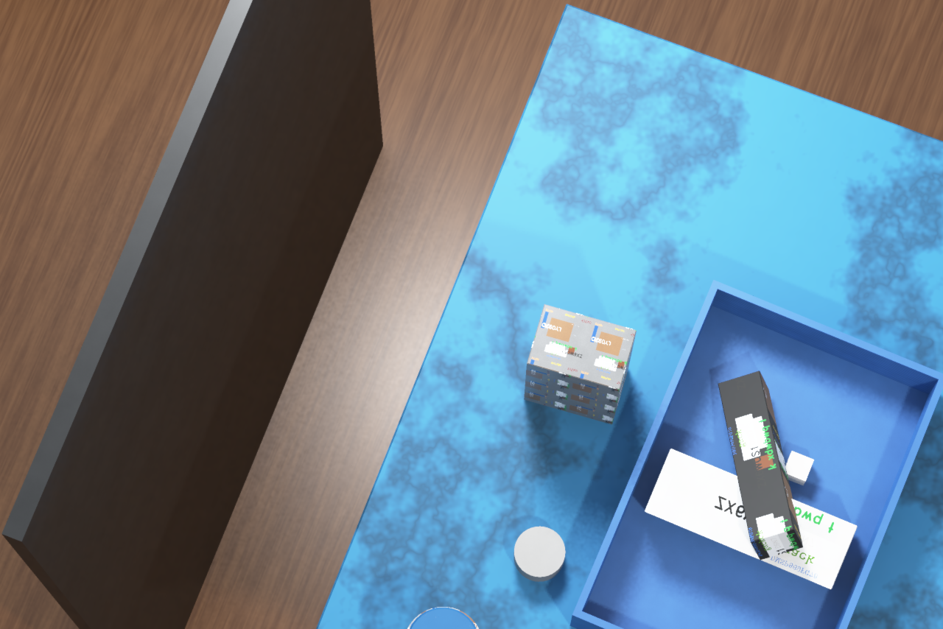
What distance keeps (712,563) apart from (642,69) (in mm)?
542

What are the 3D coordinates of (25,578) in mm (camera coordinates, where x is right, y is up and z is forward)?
(-581, -344, 4147)

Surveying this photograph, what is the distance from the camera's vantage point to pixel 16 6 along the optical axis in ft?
14.227

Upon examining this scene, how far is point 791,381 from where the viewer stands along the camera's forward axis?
131.62 inches

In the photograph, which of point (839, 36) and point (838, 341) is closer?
point (838, 341)

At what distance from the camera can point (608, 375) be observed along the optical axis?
3.175 meters

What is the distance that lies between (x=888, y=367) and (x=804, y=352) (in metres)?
0.096

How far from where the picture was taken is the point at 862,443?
3328 mm

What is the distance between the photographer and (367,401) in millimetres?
4204

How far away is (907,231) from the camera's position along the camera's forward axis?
3.386 m

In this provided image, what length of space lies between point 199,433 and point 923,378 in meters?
0.868

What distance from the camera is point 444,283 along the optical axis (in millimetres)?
4243

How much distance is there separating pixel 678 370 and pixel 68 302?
122.3 cm

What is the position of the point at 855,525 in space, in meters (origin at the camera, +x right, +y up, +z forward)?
(0.389, -0.214, 3.223)

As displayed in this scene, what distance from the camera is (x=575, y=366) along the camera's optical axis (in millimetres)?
3178

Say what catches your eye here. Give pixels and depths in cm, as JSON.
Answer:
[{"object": "cube", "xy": [798, 468], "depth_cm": 329.6}]

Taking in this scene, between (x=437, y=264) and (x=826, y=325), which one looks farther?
(x=437, y=264)

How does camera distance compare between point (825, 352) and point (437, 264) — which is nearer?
point (825, 352)
